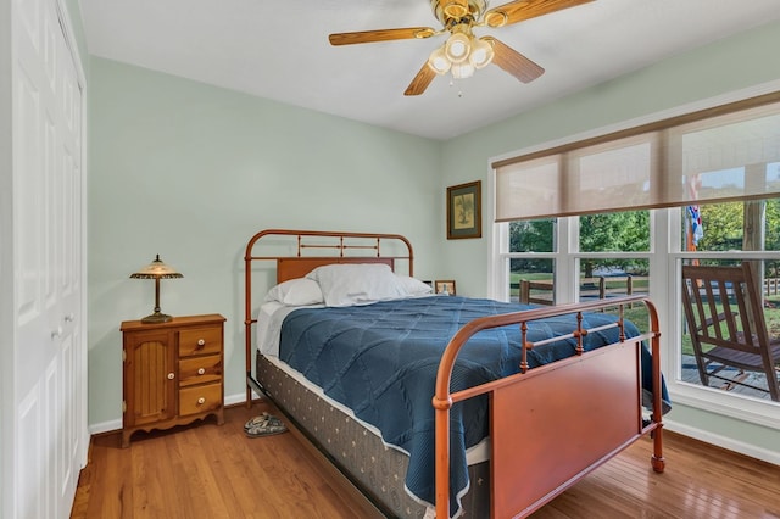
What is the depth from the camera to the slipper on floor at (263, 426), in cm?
262.1
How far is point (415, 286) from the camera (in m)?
3.399
